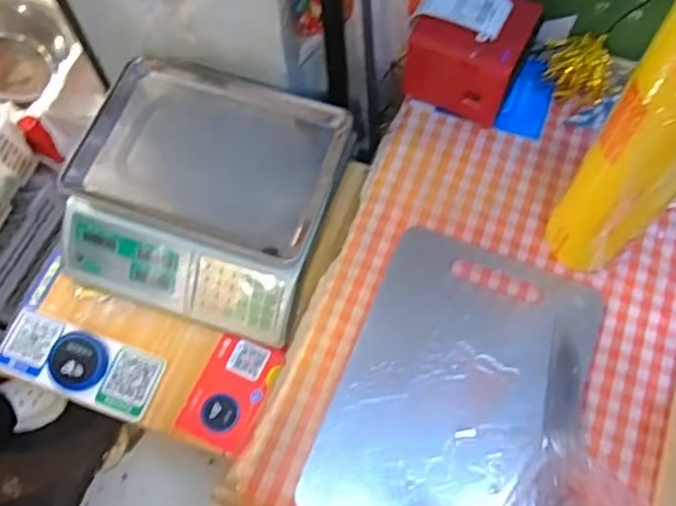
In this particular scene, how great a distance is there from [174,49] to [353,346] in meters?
0.522

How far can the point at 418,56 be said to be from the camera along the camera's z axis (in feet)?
2.571

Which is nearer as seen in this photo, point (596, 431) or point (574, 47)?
point (596, 431)

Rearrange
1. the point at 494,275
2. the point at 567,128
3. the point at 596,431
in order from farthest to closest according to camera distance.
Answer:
the point at 567,128 > the point at 494,275 > the point at 596,431

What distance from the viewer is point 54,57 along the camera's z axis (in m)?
1.457

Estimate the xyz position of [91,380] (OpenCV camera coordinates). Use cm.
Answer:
(-33.6, 17.3, 89.0)

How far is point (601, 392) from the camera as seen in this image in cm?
69.3

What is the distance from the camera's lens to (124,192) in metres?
0.867

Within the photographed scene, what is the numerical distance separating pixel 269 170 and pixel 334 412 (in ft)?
1.210

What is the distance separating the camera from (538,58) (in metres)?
0.838

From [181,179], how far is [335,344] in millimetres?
335

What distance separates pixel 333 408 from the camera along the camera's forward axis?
27.09 inches

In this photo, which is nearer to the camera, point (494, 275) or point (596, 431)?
point (596, 431)

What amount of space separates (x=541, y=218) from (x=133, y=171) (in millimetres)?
532

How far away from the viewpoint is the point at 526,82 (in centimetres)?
86.2

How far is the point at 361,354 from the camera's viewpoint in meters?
0.712

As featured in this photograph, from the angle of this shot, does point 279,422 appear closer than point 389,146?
Yes

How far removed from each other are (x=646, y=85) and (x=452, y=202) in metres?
0.314

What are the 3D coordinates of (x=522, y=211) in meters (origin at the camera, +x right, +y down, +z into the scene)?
(0.222, -0.050, 0.790)

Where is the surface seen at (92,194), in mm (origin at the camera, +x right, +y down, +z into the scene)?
(-324, -77, 863)

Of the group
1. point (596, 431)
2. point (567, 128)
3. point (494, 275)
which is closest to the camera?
point (596, 431)

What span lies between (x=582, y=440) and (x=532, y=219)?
0.258 metres

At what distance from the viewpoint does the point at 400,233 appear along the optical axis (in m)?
0.783
